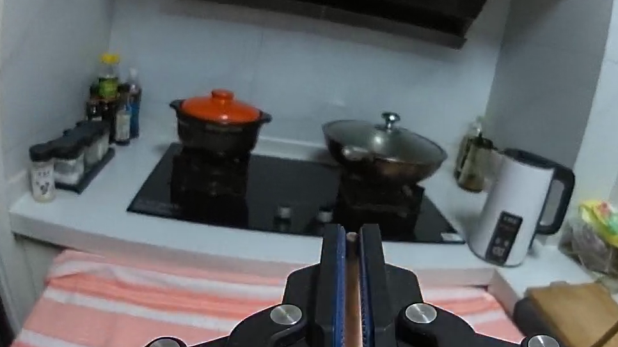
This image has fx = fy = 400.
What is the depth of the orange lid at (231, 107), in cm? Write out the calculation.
Real size ≈ 18.6 cm
Opposite edges: (183, 101), (260, 111)
Size in the image = √((260 - 183)² + (111 - 101)²) = 78 px
Depth = focal length · real size / size in the image = 400 · 18.6 / 78 = 95.4 cm
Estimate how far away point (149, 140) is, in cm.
108.5
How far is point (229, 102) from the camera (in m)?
0.895
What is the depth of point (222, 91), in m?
0.903
